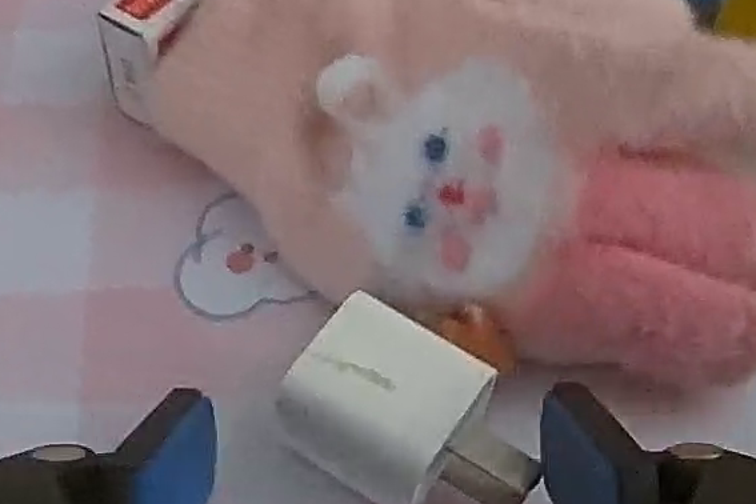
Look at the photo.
which direction does the small red-and-white carton near (148, 35) need to be dragged to reach the small white USB charger, right or left? right
Judging by the image, which way, down or up, should the small red-and-white carton near (148, 35) go to reach the small white USB charger? down
Toward the small white USB charger in the image: is the pink glove moved up or down? down
Versus the pink glove, is the small red-and-white carton near (148, 35) further right or further left in the image? left
